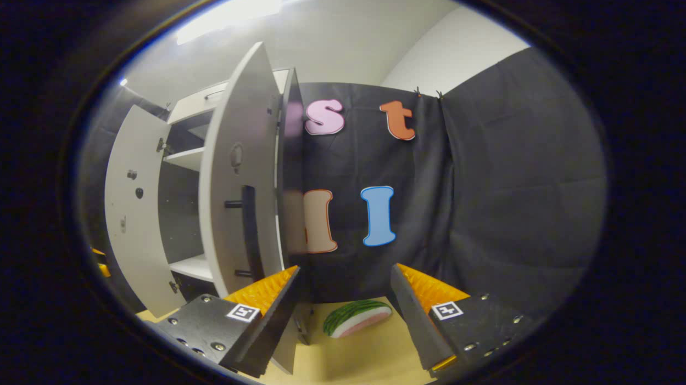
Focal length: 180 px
<question>Is the spot at pixel (469, 129) nearer to the point the photo was taken from than the watermelon-slice toy at (357, 317)? (yes/no)</question>
<answer>no</answer>
<question>Is the spot at pixel (420, 282) nearer to the point the photo was taken from than the spot at pixel (335, 137)? (yes/no)</question>
<answer>yes</answer>
<question>Is the spot at pixel (298, 91) nearer to the point the photo was taken from than the spot at pixel (440, 277)? (yes/no)</question>
<answer>yes</answer>
